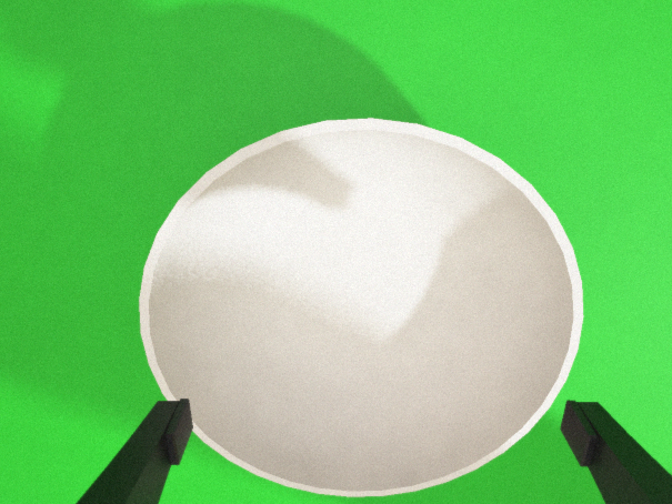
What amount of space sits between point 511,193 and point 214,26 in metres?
0.110

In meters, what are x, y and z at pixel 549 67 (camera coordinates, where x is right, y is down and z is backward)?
(0.071, -0.062, -0.170)

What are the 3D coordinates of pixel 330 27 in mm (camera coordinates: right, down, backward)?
(-2, -74, -167)

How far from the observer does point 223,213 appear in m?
0.172

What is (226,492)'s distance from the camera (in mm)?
256

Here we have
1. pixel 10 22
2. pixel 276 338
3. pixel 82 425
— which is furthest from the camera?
pixel 82 425

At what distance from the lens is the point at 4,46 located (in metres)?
0.172

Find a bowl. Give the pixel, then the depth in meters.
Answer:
(361,306), 0.205 meters

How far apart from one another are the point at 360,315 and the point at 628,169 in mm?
114

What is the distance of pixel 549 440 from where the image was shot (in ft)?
0.777

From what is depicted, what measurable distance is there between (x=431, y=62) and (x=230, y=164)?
0.256ft

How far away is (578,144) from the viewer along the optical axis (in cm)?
18.0

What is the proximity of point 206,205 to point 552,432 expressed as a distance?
188 millimetres

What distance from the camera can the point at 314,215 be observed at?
18.9 centimetres

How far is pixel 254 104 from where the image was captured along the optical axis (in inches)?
6.99

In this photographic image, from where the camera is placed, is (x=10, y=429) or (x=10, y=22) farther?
(x=10, y=429)

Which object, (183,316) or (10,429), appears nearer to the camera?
(183,316)

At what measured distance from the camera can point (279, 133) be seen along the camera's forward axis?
0.139 m
